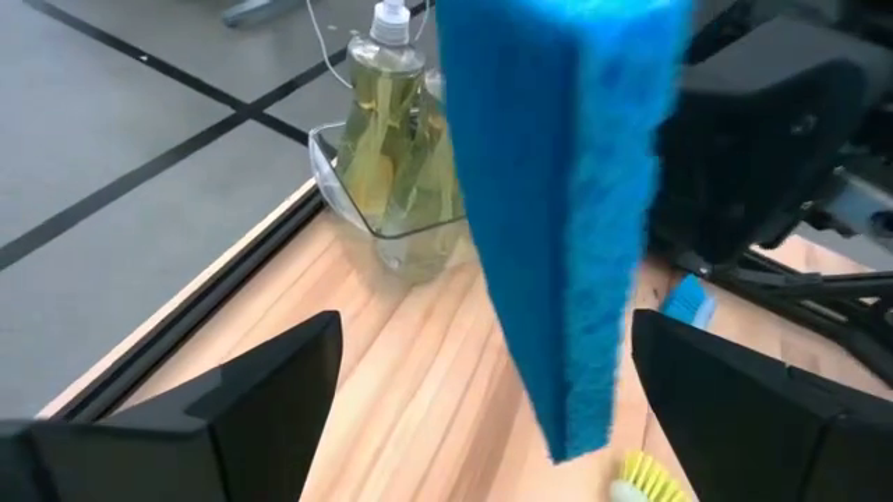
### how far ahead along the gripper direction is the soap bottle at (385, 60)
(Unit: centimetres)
27.5 cm from the fingertips.

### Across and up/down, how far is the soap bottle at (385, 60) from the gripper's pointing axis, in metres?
It's 0.060 m left and 0.078 m up in the gripper's frame.

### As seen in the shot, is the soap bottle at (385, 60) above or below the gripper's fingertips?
The soap bottle at (385, 60) appears above the gripper's fingertips in the shot.

